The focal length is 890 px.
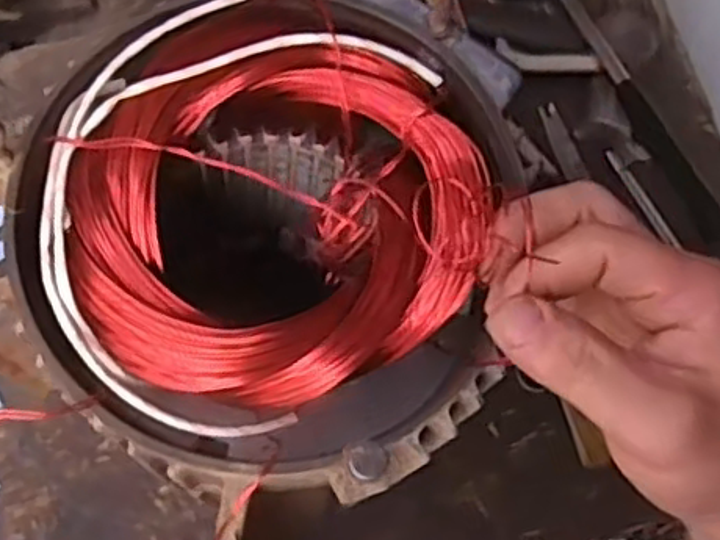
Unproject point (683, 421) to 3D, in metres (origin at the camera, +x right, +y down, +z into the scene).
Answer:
(0.097, 0.047, 0.285)

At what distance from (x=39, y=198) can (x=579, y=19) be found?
46.0cm

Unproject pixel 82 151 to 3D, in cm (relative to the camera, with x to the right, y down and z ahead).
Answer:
(-11.9, -5.1, 37.1)

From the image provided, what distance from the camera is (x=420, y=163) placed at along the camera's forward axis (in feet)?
1.251

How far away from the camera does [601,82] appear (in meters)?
0.671

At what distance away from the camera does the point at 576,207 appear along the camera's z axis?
33.0 centimetres

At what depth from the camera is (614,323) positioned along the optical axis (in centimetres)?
34.7

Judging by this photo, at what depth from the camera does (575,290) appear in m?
0.303

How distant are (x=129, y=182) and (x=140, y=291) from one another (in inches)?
1.93

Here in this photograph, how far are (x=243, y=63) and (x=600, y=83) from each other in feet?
1.200

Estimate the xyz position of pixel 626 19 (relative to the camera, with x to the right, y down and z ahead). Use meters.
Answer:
(0.194, -0.185, 0.693)

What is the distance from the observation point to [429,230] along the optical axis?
0.375 m

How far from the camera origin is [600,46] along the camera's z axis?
2.172ft

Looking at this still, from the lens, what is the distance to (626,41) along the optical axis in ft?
2.250

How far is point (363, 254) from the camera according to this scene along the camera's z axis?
14.70 inches

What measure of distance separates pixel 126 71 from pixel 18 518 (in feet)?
1.154

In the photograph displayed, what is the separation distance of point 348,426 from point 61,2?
724 mm

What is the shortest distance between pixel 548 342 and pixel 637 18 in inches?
18.77
